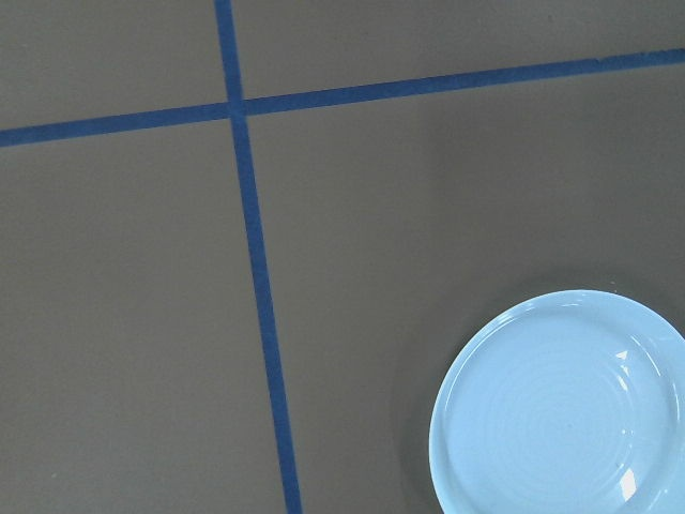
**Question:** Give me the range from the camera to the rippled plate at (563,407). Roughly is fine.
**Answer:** About 33 centimeters from the camera.

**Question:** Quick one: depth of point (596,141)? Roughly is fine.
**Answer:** 33 centimeters.

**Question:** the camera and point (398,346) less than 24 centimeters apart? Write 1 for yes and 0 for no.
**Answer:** 0

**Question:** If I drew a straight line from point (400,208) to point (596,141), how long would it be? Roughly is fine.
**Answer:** Roughly 14 centimeters.

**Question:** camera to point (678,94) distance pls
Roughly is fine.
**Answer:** It's 33 centimeters away.

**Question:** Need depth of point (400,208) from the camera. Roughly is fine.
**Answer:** Estimated at 32 centimeters.

